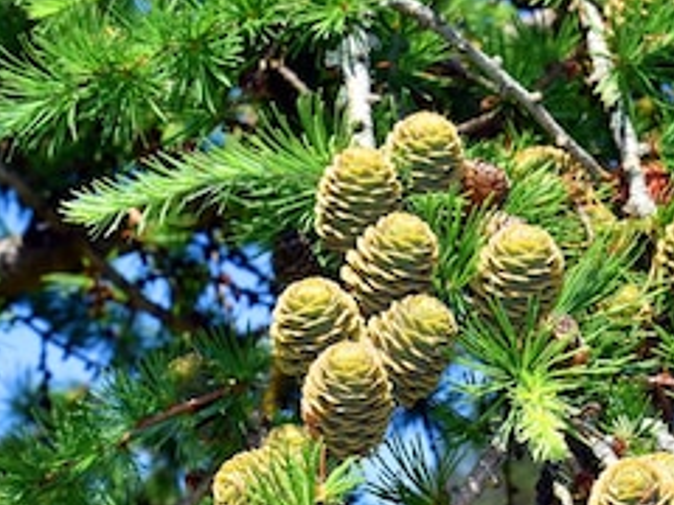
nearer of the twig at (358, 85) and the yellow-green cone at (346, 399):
the yellow-green cone
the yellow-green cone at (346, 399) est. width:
1in
